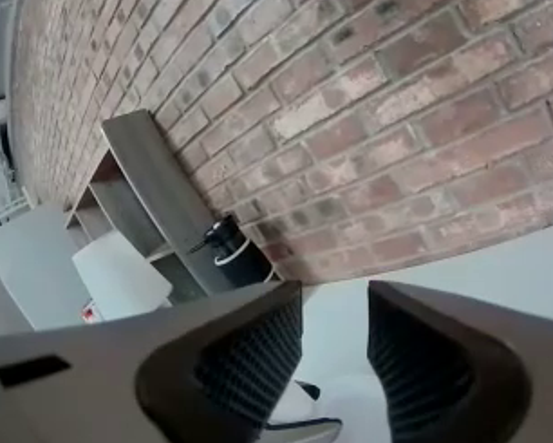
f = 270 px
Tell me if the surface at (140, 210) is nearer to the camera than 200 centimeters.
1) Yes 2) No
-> 1
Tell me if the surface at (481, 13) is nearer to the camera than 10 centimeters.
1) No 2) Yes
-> 1
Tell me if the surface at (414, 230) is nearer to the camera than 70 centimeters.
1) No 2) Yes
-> 2
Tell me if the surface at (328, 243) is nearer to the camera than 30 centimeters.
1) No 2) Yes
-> 1
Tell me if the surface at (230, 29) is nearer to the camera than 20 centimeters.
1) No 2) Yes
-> 1
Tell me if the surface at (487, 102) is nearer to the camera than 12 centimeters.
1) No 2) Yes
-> 1
